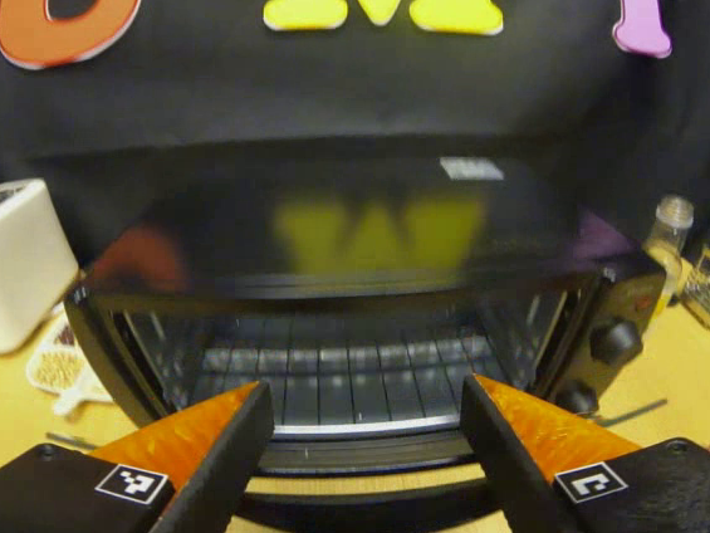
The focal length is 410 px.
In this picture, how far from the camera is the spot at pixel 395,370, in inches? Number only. 12.2
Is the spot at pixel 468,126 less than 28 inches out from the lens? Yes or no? yes
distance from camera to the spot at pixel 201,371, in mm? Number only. 295
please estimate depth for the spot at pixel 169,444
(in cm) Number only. 9.9
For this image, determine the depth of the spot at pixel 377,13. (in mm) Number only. 429
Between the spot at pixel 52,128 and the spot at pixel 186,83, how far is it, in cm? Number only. 22.3
